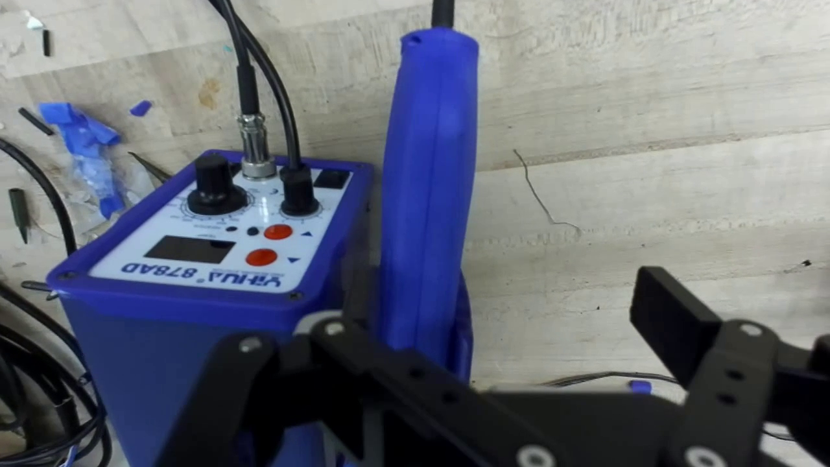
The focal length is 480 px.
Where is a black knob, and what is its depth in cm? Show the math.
Location: (217, 196)
Opposite edges: (217, 154), (217, 214)
Size in pixels = 214 - 154 = 60 px
Real size ≈ 2.8 cm
Depth = focal length · real size / size in pixels = 480 · 2.8 / 60 = 22.4 cm
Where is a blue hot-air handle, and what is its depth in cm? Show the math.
Location: (433, 119)
Opposite edges: (383, 190), (470, 199)
Size in pixels = √((470 - 383)² + (199 - 190)²) = 87 px
Real size ≈ 3.5 cm
Depth = focal length · real size / size in pixels = 480 · 3.5 / 87 = 19.3 cm
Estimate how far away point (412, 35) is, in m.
0.187
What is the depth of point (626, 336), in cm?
32.9
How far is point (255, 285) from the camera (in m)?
0.174
